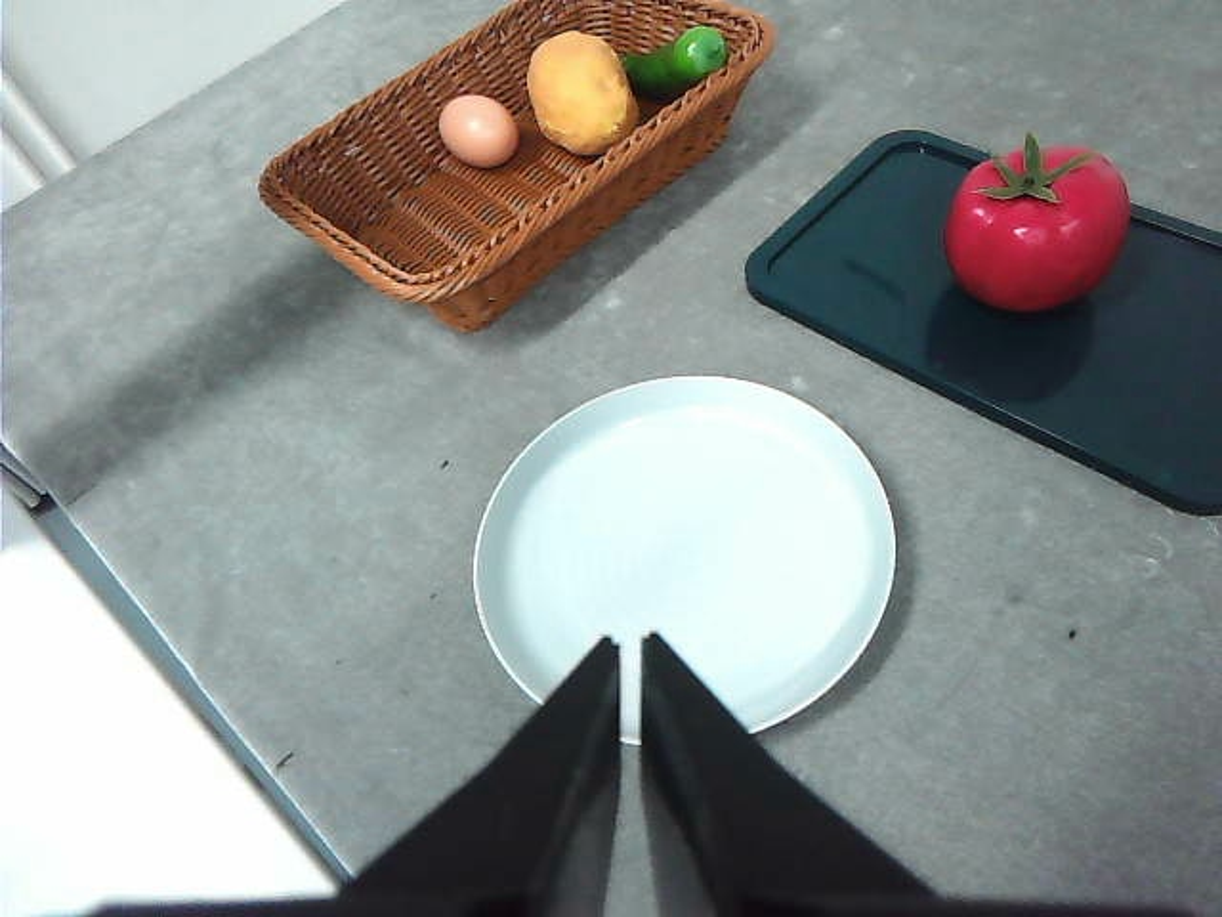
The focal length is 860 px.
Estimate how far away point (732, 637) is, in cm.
36.5
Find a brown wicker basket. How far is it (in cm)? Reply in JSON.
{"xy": [382, 230], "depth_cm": 57.0}
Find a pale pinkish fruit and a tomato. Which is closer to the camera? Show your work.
Pale pinkish fruit: pixel (480, 130), depth ≈ 55.2 cm
Tomato: pixel (1035, 224), depth ≈ 38.9 cm
Comparison: 38.9 < 55.2
Closer to the camera: tomato
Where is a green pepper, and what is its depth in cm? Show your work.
Location: (678, 56)
Edge pixels: (671, 43), (688, 87)
Size in the image = √((688 - 671)² + (87 - 43)²) = 47 px
True size ≈ 2.7 cm
Depth = focal length × true size / size in the image = 860 × 2.7 / 47 = 49.4 cm
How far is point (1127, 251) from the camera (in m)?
0.448
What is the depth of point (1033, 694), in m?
0.333
